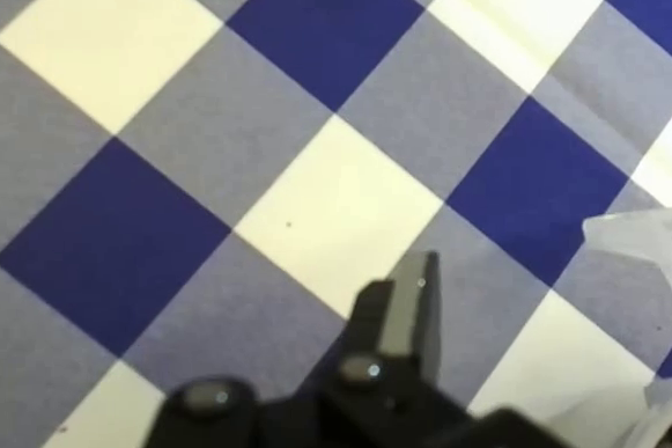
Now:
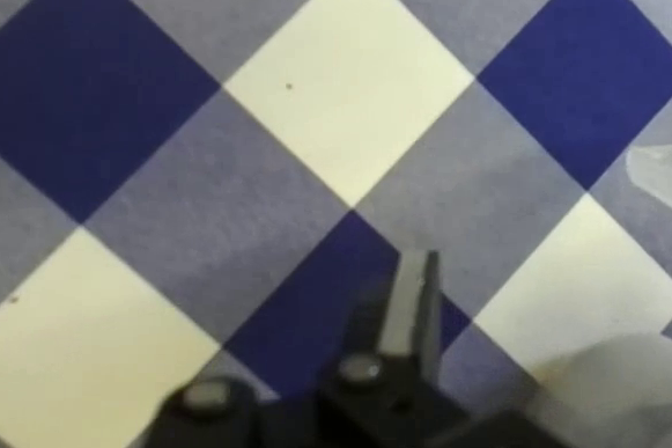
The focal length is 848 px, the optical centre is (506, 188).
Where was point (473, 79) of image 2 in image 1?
[442, 203]
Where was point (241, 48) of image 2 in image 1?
[247, 196]
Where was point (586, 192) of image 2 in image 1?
[551, 289]
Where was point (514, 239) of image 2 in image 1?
[492, 335]
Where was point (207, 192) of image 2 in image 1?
[225, 320]
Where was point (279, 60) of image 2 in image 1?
[279, 204]
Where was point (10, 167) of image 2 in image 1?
[59, 314]
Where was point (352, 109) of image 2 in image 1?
[343, 238]
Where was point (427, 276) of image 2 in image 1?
on the gripper
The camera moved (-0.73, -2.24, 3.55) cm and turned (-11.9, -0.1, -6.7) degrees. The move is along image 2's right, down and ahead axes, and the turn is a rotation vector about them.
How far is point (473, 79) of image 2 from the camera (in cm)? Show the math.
Match in image 1: (442, 203)
Lens distortion: small
Without the rotation = (442, 203) rotated by (11.9, 0.1, 6.7) degrees = (451, 18)
Disparity in y = 18 - 79 = -61 px
Pixels from centre = 18 - 188 = -170 px
Depth = (focal length * move down - pixels from centre * move ahead) / disparity = (848 * (-2.24) - (-170) * 3.55) / (-61) = (-1899.52 - (-603.5)) / (-61) = -1296.02 / (-61) = 21.2 cm
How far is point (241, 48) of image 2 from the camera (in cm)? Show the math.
Match in image 1: (247, 196)
Lens distortion: small
Without the rotation = (247, 196) rotated by (11.9, 0.1, 6.7) degrees = (254, -13)
Disparity in y = -13 - 48 = -61 px
Pixels from centre = -13 - 188 = -201 px
Depth = (focal length * move down - pixels from centre * move ahead) / disparity = (848 * (-2.24) - (-201) * 3.55) / (-61) = (-1899.52 - (-713.55)) / (-61) = -1185.97 / (-61) = 19.4 cm
